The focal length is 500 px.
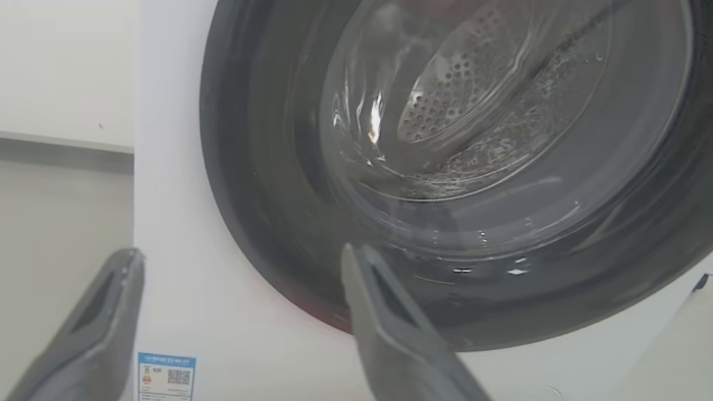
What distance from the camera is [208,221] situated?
1.487 ft

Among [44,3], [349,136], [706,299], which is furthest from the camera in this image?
[706,299]

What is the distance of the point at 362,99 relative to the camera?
0.444 m

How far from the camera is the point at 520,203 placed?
0.514 meters

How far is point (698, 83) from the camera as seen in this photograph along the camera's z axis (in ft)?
1.483

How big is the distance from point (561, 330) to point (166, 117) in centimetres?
42.2

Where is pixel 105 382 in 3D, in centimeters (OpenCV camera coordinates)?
(-4.1, 3.0, 7.5)

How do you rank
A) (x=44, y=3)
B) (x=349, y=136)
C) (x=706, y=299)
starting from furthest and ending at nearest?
(x=706, y=299) > (x=44, y=3) > (x=349, y=136)

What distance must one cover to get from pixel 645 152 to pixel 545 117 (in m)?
0.087

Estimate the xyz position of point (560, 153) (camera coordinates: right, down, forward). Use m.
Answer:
(0.184, -0.042, 0.503)

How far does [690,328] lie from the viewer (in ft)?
3.826

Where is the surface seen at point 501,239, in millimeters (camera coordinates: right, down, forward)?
(136, 39, 512)

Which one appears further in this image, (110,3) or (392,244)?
(110,3)

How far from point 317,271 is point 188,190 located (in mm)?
140

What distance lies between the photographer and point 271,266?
45.1 cm

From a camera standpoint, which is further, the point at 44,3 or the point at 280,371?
the point at 44,3

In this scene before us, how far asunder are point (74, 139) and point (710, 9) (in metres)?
1.124

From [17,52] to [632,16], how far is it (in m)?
1.061

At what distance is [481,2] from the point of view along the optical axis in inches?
16.74

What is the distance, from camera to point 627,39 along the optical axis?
0.451 metres

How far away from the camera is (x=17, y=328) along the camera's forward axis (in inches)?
26.63

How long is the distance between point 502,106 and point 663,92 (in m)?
0.124

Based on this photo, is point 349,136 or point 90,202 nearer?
point 349,136
